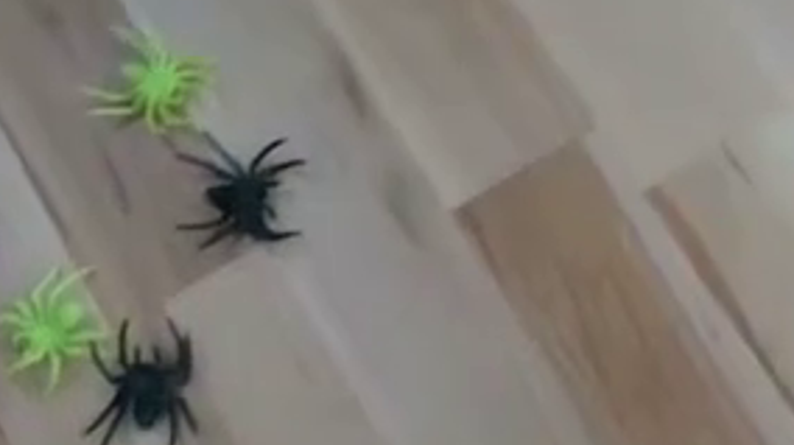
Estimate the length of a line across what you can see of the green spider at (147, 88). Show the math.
Physical size ≈ 2.1 cm
Edges: (134, 119), (166, 47)
Apparent size = sqrt((166 - 134)^2 + (119 - 47)^2) = 79 px
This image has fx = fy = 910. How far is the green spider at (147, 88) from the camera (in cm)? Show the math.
Distance = focal length * physical size / apparent size = 910 * 2.1 / 79 = 24.2 cm
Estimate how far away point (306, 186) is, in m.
0.233
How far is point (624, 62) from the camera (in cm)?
23.6
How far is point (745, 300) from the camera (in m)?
0.225
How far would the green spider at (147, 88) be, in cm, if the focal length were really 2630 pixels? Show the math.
Distance = focal length * physical size / apparent size = 2630 * 2.1 / 79 = 69.9 cm
